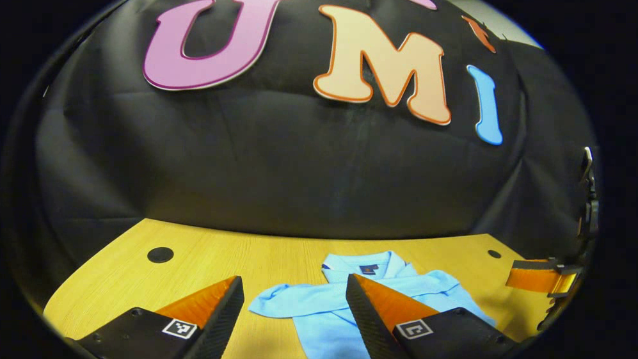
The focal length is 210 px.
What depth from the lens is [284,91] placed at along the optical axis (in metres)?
0.34

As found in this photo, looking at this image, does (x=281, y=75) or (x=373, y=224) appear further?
(x=373, y=224)

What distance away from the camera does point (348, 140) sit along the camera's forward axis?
0.38 meters

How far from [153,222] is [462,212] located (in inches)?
31.70

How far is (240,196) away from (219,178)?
0.06m

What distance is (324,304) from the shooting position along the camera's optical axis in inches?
9.23

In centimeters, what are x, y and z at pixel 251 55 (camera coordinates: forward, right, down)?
(30.3, -11.7, -26.7)

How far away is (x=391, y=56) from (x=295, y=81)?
0.22m

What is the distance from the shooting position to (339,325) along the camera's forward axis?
0.20m

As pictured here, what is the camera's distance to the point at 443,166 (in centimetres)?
43.3

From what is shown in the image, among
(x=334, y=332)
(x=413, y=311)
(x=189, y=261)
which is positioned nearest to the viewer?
(x=413, y=311)

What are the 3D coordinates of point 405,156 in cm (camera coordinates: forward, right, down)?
(41.0, 18.5, -5.8)

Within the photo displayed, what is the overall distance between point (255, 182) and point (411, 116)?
0.36m

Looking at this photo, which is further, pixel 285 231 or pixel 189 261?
pixel 285 231

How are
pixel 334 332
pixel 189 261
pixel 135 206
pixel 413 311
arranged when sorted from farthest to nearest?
pixel 135 206, pixel 189 261, pixel 334 332, pixel 413 311

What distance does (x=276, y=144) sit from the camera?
1.190 feet

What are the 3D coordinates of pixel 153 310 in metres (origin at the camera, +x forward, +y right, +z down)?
(0.145, -0.210, 0.188)

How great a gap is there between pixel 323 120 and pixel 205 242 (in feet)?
1.15

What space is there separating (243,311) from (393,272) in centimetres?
26.0

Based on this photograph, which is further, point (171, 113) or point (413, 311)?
point (171, 113)

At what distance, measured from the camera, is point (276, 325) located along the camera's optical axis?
0.18 m

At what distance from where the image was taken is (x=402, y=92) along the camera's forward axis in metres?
0.37

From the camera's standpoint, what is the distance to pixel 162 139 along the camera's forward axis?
316 millimetres
